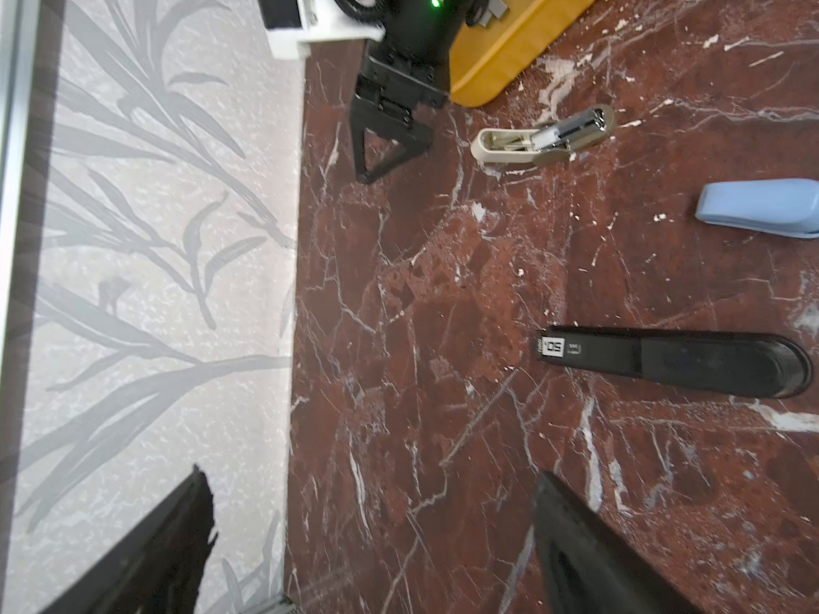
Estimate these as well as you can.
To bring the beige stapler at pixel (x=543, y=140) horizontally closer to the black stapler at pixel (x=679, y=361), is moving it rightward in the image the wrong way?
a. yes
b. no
b. no

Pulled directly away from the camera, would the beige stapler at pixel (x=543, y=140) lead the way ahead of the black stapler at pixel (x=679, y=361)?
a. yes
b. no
a. yes

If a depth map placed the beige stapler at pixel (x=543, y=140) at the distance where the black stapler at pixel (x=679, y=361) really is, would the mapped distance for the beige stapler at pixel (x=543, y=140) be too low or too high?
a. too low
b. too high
a. too low

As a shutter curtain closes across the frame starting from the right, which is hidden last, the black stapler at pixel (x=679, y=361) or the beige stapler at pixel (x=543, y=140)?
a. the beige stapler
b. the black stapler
a. the beige stapler

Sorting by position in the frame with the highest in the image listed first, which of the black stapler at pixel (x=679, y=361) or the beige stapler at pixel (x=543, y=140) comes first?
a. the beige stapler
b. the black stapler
a. the beige stapler

